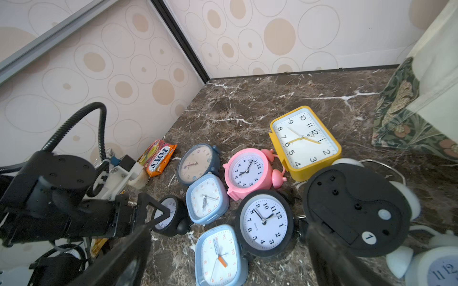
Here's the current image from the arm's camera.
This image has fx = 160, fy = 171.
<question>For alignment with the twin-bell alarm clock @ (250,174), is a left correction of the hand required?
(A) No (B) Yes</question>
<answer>A</answer>
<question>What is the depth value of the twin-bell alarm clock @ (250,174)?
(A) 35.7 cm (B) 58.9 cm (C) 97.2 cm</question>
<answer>A</answer>
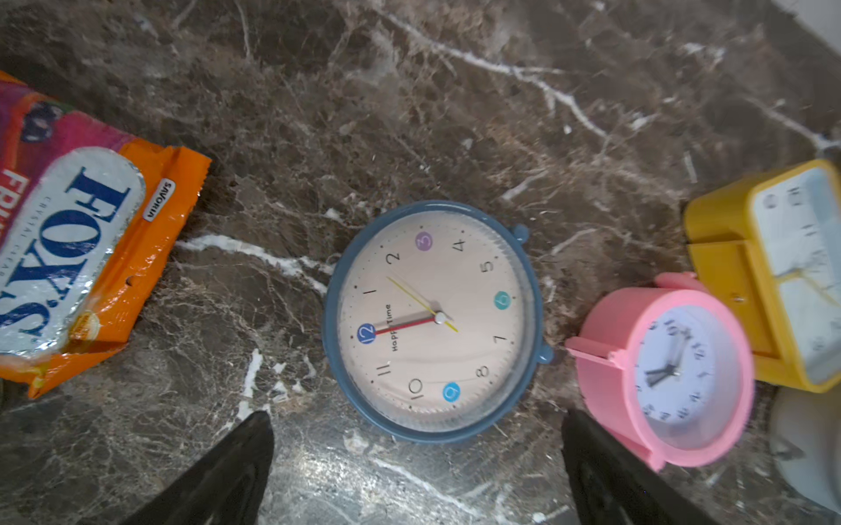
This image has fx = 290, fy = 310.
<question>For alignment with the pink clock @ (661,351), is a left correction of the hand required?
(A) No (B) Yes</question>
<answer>A</answer>
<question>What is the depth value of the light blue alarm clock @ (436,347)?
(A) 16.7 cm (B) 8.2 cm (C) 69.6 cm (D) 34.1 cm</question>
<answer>A</answer>
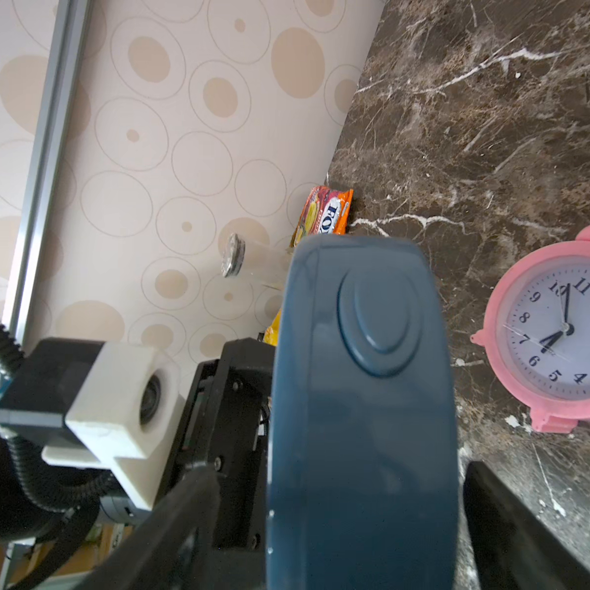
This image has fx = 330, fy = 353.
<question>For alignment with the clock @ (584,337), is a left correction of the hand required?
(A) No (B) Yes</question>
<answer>A</answer>
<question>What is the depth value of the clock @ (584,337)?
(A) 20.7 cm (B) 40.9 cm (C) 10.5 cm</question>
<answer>A</answer>
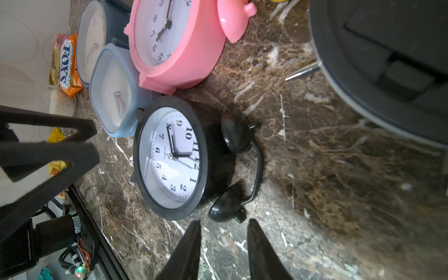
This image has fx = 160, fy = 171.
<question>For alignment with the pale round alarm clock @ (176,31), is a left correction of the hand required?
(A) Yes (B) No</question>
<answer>A</answer>
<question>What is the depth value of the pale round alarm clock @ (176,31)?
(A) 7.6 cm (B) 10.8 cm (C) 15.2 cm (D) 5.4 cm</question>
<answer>C</answer>
